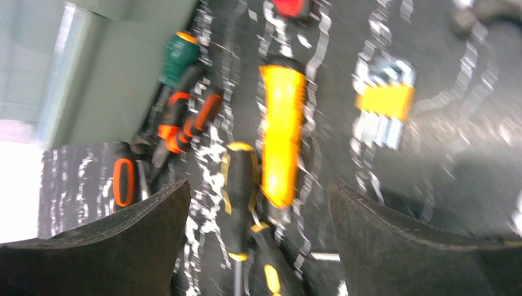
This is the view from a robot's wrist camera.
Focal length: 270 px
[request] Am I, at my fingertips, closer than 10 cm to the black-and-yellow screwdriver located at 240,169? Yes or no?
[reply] yes
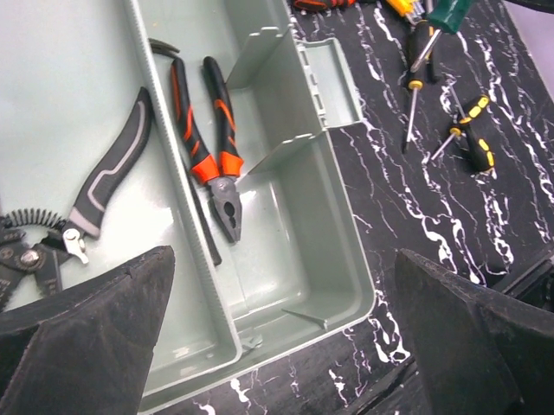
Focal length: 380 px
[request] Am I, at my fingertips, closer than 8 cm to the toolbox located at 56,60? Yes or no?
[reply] no
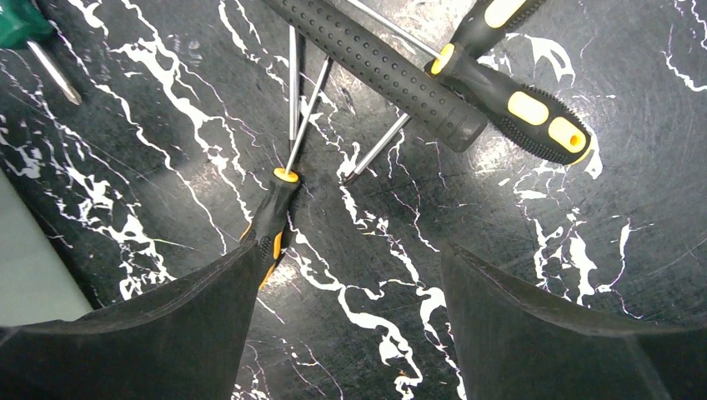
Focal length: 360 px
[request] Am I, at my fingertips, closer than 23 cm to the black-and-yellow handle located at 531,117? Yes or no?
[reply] yes
